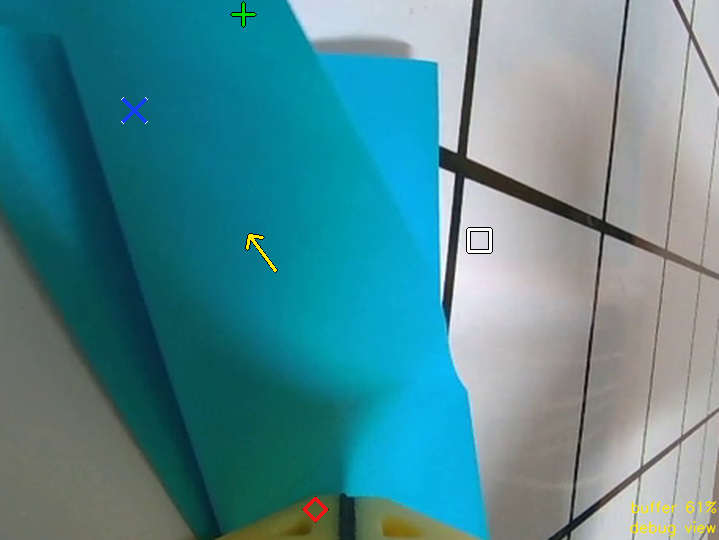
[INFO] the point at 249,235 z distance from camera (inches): 2.9
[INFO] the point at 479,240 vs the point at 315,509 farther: point at 479,240
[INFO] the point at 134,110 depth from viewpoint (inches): 2.5
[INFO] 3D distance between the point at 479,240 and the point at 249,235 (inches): 2.8
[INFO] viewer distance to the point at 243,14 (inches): 2.7
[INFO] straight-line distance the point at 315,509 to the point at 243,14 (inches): 2.5
